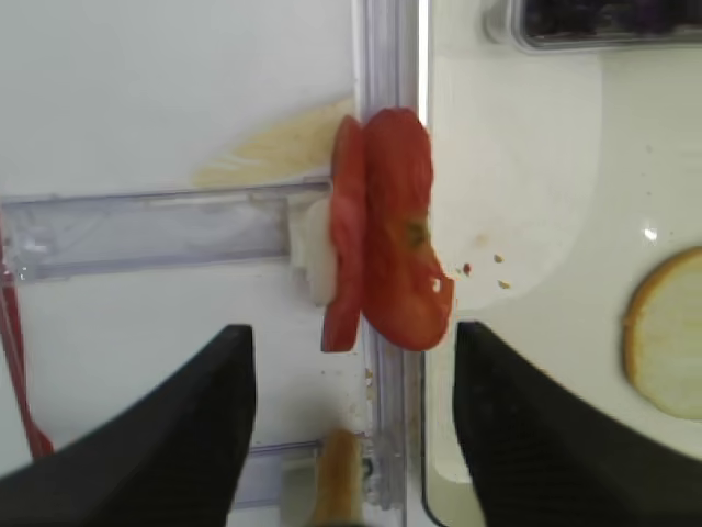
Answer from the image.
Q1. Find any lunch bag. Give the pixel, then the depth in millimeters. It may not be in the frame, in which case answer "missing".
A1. missing

Q2. Find any upright tomato slices and give the pixel. It may not be in the frame, in which case answer "missing".
A2. 386,262

Q3. Which of the spot at 384,242 or the spot at 183,443 is the shorter distance from the camera?
A3. The spot at 183,443.

